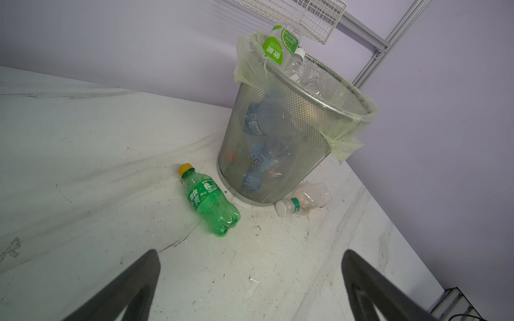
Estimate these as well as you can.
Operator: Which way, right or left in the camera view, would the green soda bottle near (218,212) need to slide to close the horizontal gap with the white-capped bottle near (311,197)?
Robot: right
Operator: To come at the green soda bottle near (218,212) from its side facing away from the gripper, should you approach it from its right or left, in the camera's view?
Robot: left
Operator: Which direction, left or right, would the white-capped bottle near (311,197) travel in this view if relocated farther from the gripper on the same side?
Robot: right
